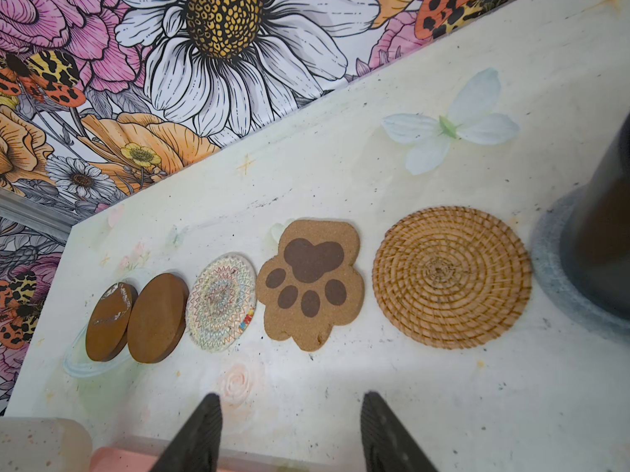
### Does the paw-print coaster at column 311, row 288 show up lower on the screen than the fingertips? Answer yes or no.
no

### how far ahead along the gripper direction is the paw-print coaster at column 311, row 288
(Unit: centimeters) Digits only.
16.2

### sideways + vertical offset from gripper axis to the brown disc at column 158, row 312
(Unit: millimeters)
left: 169 and down: 147

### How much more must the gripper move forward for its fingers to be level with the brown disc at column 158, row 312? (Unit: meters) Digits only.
0.232

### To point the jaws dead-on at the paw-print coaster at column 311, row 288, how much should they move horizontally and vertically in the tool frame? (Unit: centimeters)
right: 2.3 and down: 6.6

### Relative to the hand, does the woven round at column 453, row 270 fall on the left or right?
right

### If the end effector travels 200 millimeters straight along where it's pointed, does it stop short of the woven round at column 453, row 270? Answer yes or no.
no

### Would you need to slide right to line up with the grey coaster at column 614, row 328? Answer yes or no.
yes

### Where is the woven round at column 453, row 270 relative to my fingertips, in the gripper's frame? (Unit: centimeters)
right: 12.6, down: 2.3 and forward: 12.1

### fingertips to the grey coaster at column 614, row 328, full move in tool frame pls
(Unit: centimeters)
right: 18.8, down: 2.3 and forward: 6.1

